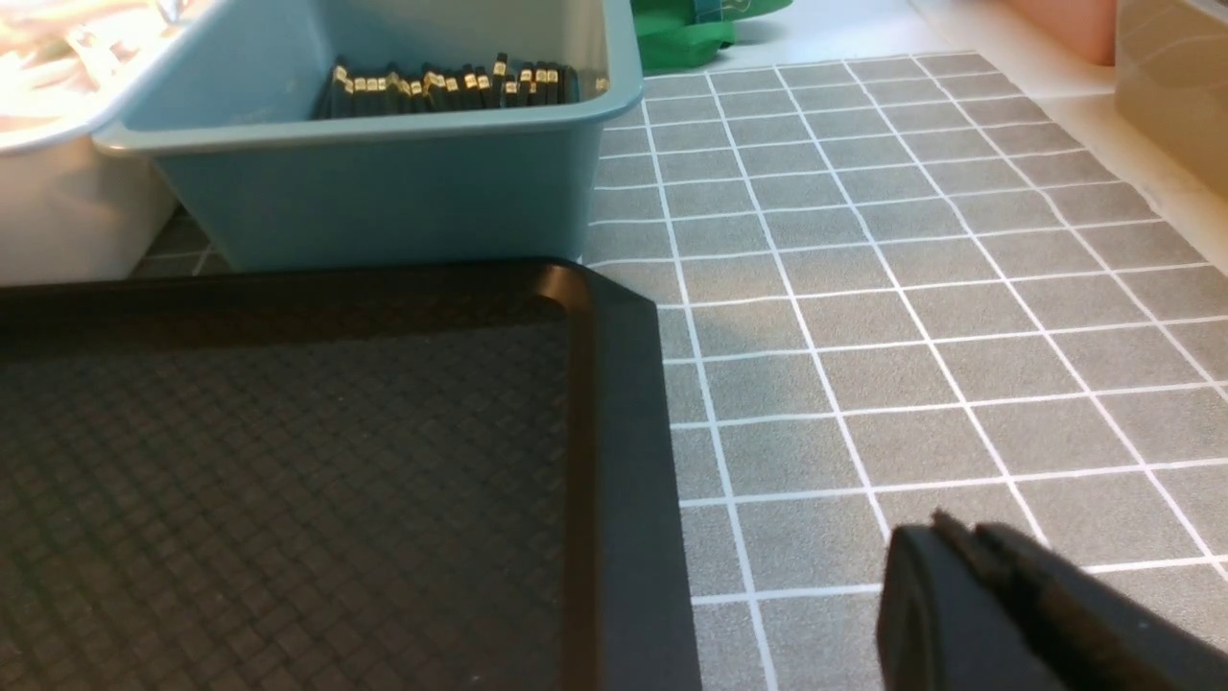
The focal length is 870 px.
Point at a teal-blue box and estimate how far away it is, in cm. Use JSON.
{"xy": [384, 193], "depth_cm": 38.0}
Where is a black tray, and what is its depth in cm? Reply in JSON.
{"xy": [624, 461], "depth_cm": 28.3}
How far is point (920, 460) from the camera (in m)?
0.326
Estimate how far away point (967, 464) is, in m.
0.323
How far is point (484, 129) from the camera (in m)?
0.345
